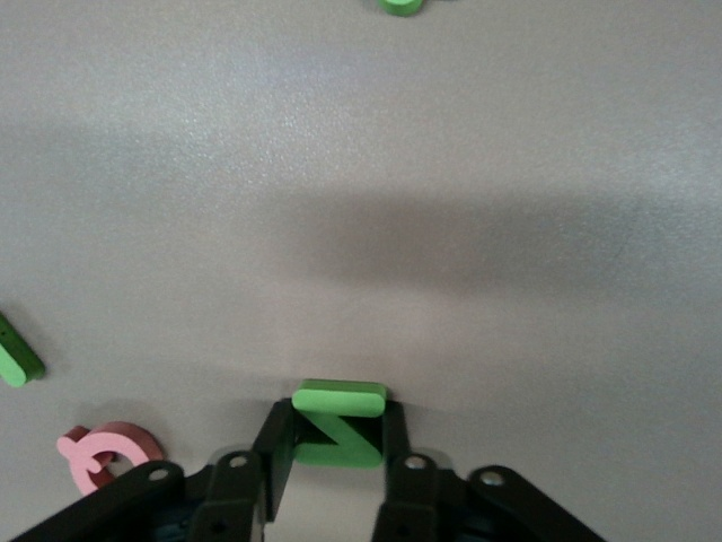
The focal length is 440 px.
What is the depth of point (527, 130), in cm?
13.4
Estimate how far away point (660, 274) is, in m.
0.140
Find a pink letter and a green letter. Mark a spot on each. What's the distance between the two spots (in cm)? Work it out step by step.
Pink letter: pixel (107, 456), depth: about 16.3 cm
Green letter: pixel (339, 424), depth: about 14.9 cm
Difference across the image: about 9.0 cm
Depth difference = 16.3 - 14.9 = 1.4 cm
Distance = sqrt(difference across the image^2 + depth difference^2) = sqrt(9.0^2 + 1.4^2) = 9.1 cm
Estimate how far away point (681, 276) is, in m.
0.140
